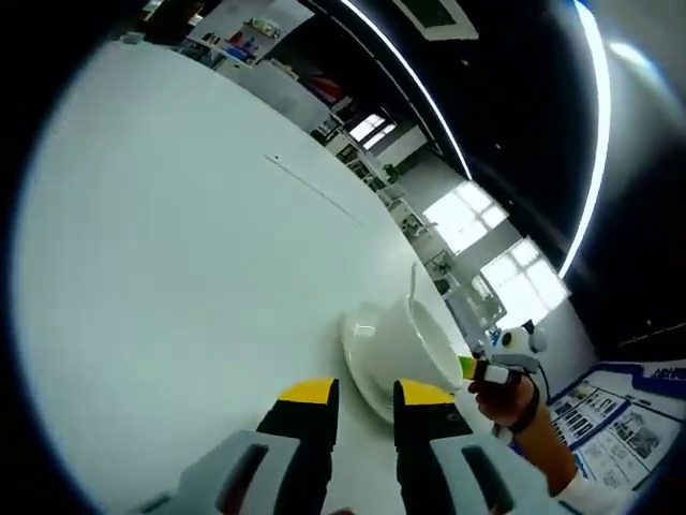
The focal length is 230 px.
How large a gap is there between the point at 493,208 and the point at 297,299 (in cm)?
568.4

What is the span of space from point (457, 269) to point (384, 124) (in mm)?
4422

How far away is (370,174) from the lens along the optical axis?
3992 millimetres

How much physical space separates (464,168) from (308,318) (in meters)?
5.657

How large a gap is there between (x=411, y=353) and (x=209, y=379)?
13.6 cm

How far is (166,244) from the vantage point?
0.116 meters

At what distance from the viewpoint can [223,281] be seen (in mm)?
146

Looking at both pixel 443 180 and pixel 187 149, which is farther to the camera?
pixel 443 180

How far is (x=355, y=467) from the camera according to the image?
0.411ft

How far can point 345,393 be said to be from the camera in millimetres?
173

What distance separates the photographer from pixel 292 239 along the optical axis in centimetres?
25.5

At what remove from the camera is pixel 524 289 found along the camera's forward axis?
350.4 cm

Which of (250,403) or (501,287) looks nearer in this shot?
(250,403)

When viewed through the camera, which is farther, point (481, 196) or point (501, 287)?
point (481, 196)

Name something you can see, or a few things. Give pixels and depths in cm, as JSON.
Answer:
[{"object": "tabletop", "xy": [182, 268], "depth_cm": 12.0}]

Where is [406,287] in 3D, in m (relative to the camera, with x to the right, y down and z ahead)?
(0.110, 0.022, 0.516)

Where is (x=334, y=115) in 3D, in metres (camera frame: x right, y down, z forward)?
(-0.350, -2.333, 2.634)

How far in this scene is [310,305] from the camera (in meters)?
0.212
